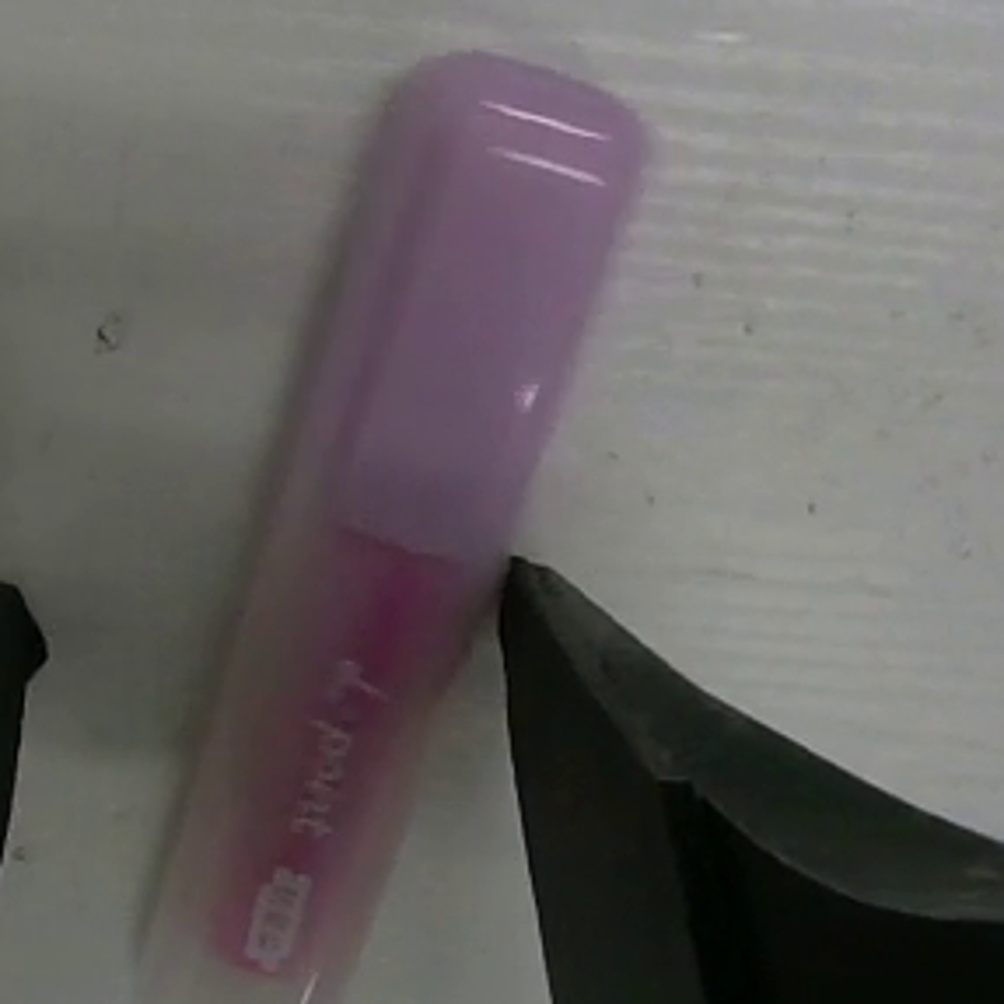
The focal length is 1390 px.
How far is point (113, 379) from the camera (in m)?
0.143
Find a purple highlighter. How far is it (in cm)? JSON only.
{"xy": [502, 183], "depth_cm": 13.4}
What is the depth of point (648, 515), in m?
0.148
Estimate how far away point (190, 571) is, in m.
0.150
